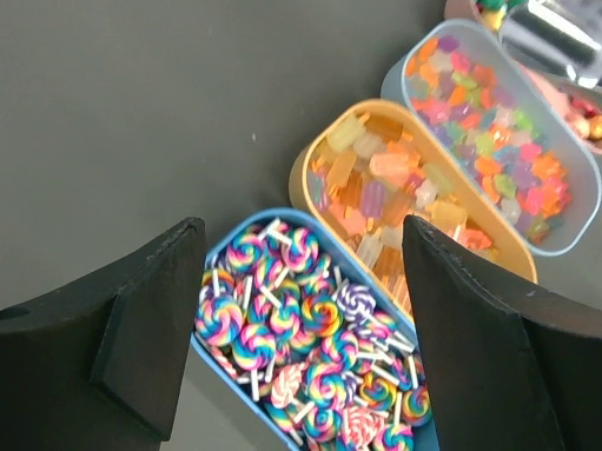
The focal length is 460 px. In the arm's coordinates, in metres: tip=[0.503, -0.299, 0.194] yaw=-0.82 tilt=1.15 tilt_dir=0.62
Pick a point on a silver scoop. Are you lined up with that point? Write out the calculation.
Silver scoop: at (601, 51)
Spot straight below the gripper: (239, 257)
Offset right in the image ≈ 0.177 m
Offset up in the image ≈ 0.107 m
Image right, in the arm's axes = (cos(yaw), sin(yaw)) = (cos(-0.82), sin(-0.82)) = (0.682, -0.731)
Image up, in the arm's axes = (-sin(yaw), cos(yaw)) = (0.731, 0.682)
Move = offset right * image right + offset up * image up = 0.177 * (0.682, -0.731) + 0.107 * (0.731, 0.682) = (0.199, -0.056) m
New position = tip + move = (0.503, -0.299) + (0.199, -0.056) = (0.702, -0.355) m
Length of the move = sqrt(0.199^2 + (-0.056)^2) = 0.207 m
Lined up (within 0.02 m)? 0.207 >= 0.02, so no
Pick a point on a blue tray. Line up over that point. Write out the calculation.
Blue tray: at (265, 216)
Spot straight below the gripper: (239, 257)
Offset right in the image ≈ 0.012 m
Offset up in the image ≈ 0.023 m
Image right, in the arm's axes = (cos(yaw), sin(yaw)) = (cos(-0.82), sin(-0.82)) = (0.682, -0.731)
Image up, in the arm's axes = (-sin(yaw), cos(yaw)) = (0.731, 0.682)
Move = offset right * image right + offset up * image up = 0.012 * (0.682, -0.731) + 0.023 * (0.731, 0.682) = (0.025, 0.007) m
New position = tip + move = (0.503, -0.299) + (0.025, 0.007) = (0.528, -0.292) m
Length of the move = sqrt(0.025^2 + 0.007^2) = 0.026 m
Lined up before moving (within 0.02 m)? 0.026 >= 0.02, so no
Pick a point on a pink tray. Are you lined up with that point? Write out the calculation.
Pink tray: at (460, 6)
Spot straight below the gripper: (239, 257)
Offset right in the image ≈ 0.167 m
Offset up in the image ≈ 0.200 m
Image right, in the arm's axes = (cos(yaw), sin(yaw)) = (cos(-0.82), sin(-0.82)) = (0.682, -0.731)
Image up, in the arm's axes = (-sin(yaw), cos(yaw)) = (0.731, 0.682)
Move = offset right * image right + offset up * image up = 0.167 * (0.682, -0.731) + 0.200 * (0.731, 0.682) = (0.260, 0.014) m
New position = tip + move = (0.503, -0.299) + (0.260, 0.014) = (0.763, -0.285) m
Length of the move = sqrt(0.260^2 + 0.014^2) = 0.260 m
Lined up (within 0.02 m)? 0.260 >= 0.02, so no
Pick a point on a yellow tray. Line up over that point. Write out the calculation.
Yellow tray: at (514, 257)
Spot straight below the gripper: (239, 257)
Offset right in the image ≈ 0.200 m
Offset up in the image ≈ 0.003 m
Image right, in the arm's axes = (cos(yaw), sin(yaw)) = (cos(-0.82), sin(-0.82)) = (0.682, -0.731)
Image up, in the arm's axes = (-sin(yaw), cos(yaw)) = (0.731, 0.682)
Move = offset right * image right + offset up * image up = 0.200 * (0.682, -0.731) + 0.003 * (0.731, 0.682) = (0.139, -0.144) m
New position = tip + move = (0.503, -0.299) + (0.139, -0.144) = (0.642, -0.443) m
Length of the move = sqrt(0.139^2 + (-0.144)^2) = 0.200 m
Lined up before moving (within 0.02 m)? 0.200 >= 0.02, so no
